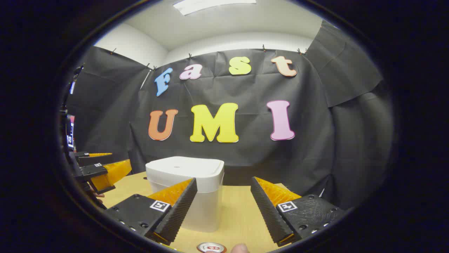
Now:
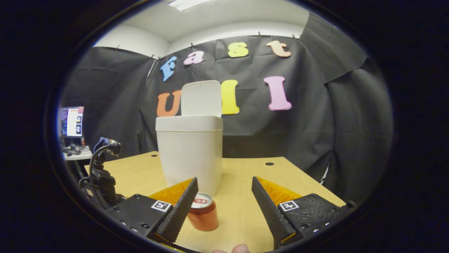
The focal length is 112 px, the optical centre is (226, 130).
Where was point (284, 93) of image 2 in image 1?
[288, 120]
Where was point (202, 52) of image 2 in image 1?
[200, 66]
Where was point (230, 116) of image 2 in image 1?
[228, 145]
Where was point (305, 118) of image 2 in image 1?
[306, 146]
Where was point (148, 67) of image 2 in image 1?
[142, 77]
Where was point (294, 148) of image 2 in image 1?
[292, 176]
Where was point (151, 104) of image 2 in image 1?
[143, 122]
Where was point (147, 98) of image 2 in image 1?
[138, 114]
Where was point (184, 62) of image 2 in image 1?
[180, 76]
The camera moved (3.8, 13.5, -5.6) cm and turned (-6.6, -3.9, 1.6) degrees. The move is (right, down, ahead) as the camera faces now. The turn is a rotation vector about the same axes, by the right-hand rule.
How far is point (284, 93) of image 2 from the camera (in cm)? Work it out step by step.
Match in image 1: (288, 120)
Lens distortion: too large to triangulate
Depth by eye ≈ 66.7 cm
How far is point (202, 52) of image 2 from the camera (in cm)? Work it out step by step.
Match in image 1: (200, 66)
Lens distortion: too large to triangulate
Depth by eye ≈ 88.5 cm
